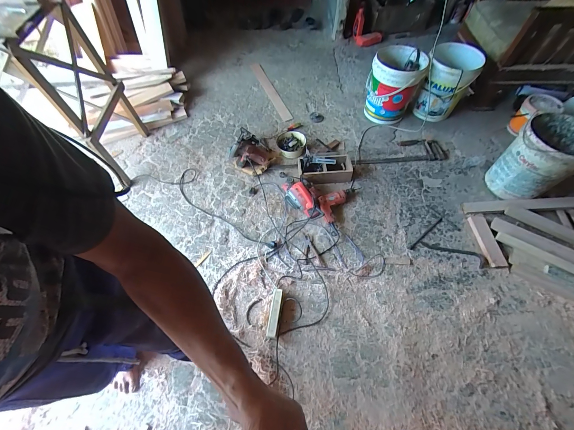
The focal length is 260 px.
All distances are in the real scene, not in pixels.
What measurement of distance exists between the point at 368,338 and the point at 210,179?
46.18 inches

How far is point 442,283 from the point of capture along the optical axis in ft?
3.967

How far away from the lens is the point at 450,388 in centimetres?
100.4

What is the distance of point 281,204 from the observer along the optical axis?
145.3 centimetres

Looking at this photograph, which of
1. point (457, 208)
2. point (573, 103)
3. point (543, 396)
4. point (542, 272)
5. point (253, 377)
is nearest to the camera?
point (253, 377)

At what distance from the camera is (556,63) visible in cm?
164.5

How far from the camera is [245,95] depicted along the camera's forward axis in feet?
6.007

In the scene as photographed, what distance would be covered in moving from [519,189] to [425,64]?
94.4 cm

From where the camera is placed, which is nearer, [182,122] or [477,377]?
[477,377]

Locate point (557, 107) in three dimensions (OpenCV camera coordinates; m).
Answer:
(1.723, -0.690, 1.658)

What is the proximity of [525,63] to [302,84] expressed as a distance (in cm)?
146.1

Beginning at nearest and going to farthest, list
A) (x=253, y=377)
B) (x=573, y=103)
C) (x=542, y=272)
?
(x=253, y=377), (x=542, y=272), (x=573, y=103)

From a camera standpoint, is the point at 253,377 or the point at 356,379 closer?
the point at 253,377

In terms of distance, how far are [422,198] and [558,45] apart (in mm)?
1281

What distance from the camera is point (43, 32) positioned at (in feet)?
4.091

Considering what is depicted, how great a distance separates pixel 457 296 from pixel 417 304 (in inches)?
7.56

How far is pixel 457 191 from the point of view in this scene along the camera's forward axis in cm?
149.4

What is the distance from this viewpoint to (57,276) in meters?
0.367

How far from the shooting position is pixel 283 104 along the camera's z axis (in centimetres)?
184.2

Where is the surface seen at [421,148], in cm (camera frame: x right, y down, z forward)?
(86.4, -43.2, 167.5)

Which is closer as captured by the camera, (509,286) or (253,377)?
(253,377)

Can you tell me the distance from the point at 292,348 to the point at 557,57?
7.656 ft

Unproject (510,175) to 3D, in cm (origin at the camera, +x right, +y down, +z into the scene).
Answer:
(116.1, -20.8, 135.1)
